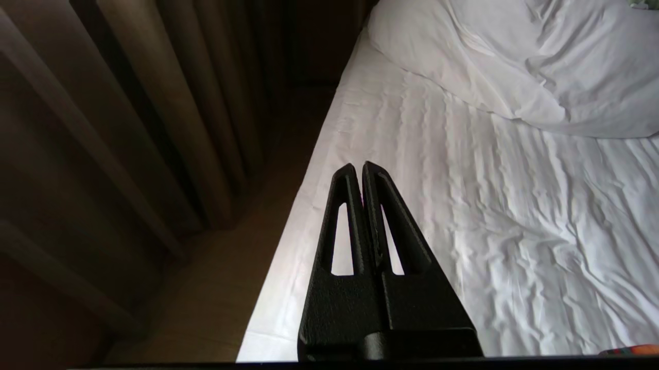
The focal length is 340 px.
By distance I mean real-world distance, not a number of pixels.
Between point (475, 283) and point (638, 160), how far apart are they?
55.8 cm

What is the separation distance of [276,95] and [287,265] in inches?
53.94

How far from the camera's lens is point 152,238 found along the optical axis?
3.675ft

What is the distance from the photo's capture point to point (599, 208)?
2.292ft

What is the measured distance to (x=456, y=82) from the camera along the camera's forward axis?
96.4 centimetres

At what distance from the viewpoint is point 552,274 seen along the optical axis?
1.997ft

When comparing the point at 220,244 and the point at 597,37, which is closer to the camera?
the point at 597,37

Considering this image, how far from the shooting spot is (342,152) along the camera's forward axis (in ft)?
2.801

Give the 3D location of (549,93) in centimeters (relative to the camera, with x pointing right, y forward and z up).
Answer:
(55.3, 81.7, 23.8)

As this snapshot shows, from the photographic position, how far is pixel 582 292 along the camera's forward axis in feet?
1.911

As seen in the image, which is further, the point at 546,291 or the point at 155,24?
the point at 155,24

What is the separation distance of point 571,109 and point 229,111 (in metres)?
1.033

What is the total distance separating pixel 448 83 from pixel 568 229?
526mm

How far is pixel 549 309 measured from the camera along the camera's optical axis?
56.7cm

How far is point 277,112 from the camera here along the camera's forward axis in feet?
6.148

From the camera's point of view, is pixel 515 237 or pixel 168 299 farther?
pixel 168 299

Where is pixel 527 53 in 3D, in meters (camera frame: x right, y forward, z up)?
(0.505, 0.826, 0.341)

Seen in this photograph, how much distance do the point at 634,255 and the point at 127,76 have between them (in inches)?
43.98

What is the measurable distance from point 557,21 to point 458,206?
0.519m

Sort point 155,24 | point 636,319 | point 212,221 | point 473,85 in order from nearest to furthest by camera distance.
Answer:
point 636,319, point 155,24, point 473,85, point 212,221

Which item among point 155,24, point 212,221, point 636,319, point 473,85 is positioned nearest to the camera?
point 636,319

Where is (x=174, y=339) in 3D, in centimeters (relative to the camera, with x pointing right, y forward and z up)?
(-52.9, 112.8, -52.1)

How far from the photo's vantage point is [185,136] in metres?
0.884
